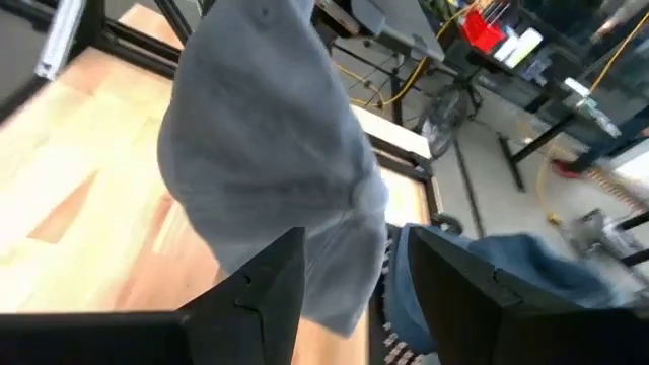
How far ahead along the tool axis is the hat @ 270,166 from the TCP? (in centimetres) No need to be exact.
roughly 3 centimetres
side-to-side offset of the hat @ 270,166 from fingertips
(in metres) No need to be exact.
left 0.04 metres
